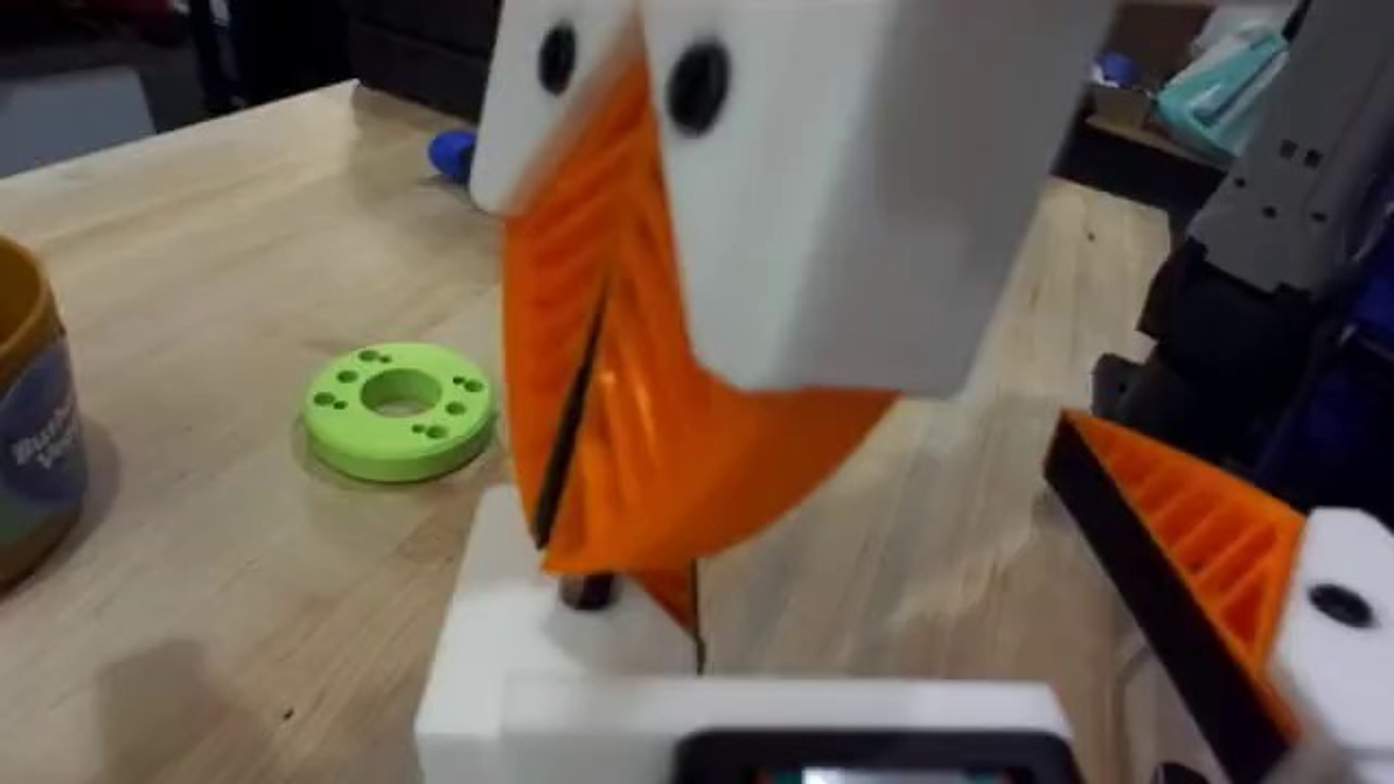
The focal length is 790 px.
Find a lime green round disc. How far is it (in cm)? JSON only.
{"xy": [399, 399], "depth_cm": 41.2}
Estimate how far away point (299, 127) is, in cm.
65.5
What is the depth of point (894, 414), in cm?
48.3
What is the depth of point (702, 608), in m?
0.344
